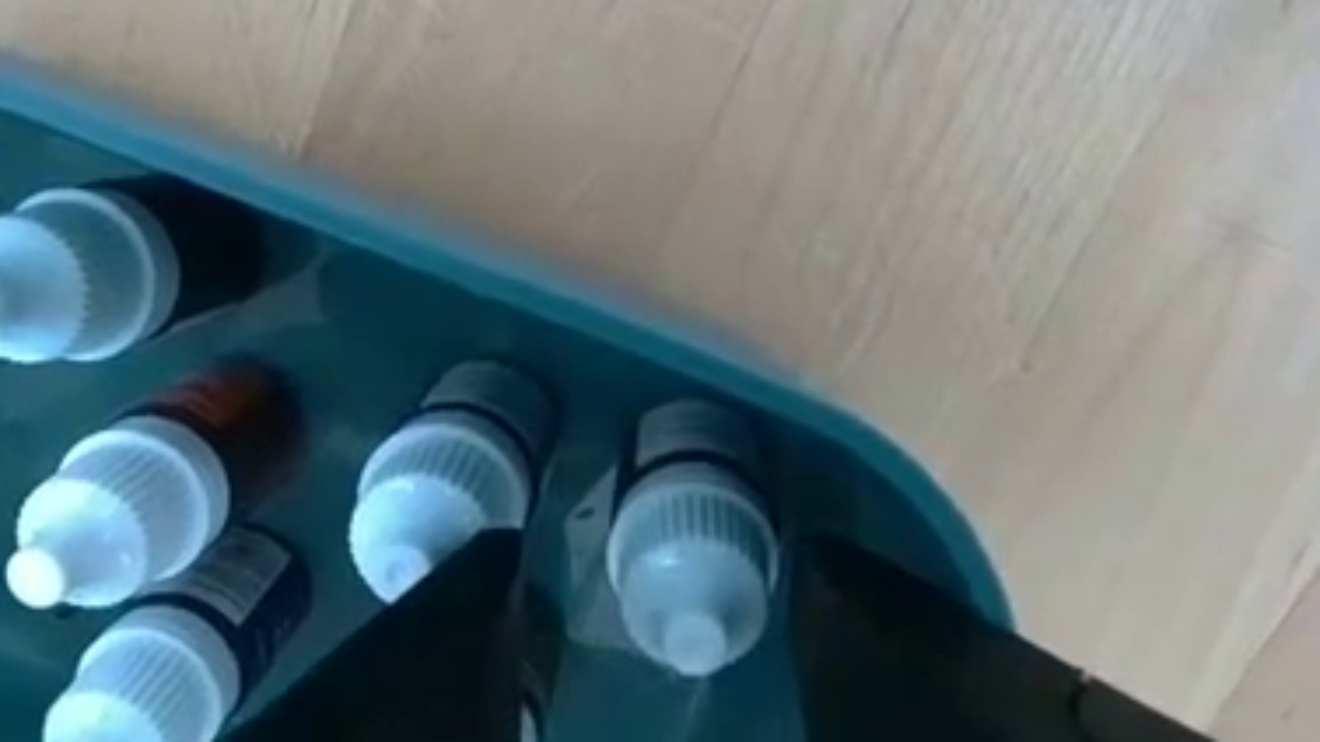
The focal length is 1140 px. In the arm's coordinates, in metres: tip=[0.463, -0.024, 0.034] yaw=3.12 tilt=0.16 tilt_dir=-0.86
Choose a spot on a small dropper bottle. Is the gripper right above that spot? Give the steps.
Small dropper bottle: pixel (695, 544)
Going straight down, the gripper lands at: (672, 585)
Gap right in the image ≈ 0.002 m
Gap up in the image ≈ 0.005 m
Image right, in the arm's axes = (cos(yaw), sin(yaw)) = (cos(3.12), sin(3.12)) = (-1.000, 0.022)
Image up, in the arm's axes = (-sin(yaw), cos(yaw)) = (-0.022, -1.000)
Move = gap right * image right + gap up * image up = 0.002 * (-1.000, 0.022) + 0.005 * (-0.022, -1.000) = (-0.002, -0.005) m
Target = tip + move = (0.463, -0.024) + (-0.002, -0.005) = (0.461, -0.029) m
Distance to move = sqrt((-0.002)^2 + (-0.005)^2) = 0.005 m
Lined up (within 0.02 m)? 0.005 < 0.02, so yes
